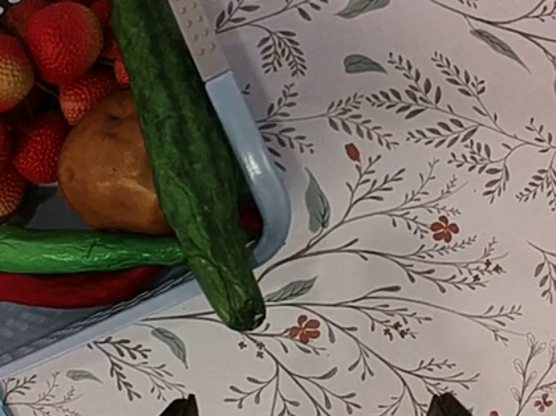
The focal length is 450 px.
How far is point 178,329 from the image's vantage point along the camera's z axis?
0.238 meters

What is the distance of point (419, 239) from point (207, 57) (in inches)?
5.62

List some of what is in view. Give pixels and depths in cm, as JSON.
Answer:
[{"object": "dark green vegetable", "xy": [183, 138], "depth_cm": 14.7}, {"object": "basket", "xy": [251, 156], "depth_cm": 15.0}, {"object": "red chili", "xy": [24, 285], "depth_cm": 22.1}]

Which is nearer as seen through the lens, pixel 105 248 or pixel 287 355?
pixel 105 248

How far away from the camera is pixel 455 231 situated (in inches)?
8.95

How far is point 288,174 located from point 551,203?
0.490ft

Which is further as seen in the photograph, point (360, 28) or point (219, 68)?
point (360, 28)

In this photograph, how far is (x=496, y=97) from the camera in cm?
22.6

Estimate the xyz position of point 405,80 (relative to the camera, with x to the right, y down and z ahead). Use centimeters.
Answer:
(6.8, -6.9, 23.0)

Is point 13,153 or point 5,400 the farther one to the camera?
point 5,400

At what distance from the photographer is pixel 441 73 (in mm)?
229

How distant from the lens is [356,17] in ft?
0.763

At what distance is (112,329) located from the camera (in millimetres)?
154

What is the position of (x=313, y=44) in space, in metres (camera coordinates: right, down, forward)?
(0.019, -0.089, 0.234)

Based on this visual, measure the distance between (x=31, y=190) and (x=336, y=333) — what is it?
0.192m

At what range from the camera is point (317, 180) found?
0.233m

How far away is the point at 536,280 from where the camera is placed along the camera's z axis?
8.78 inches

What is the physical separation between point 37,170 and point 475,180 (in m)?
0.232
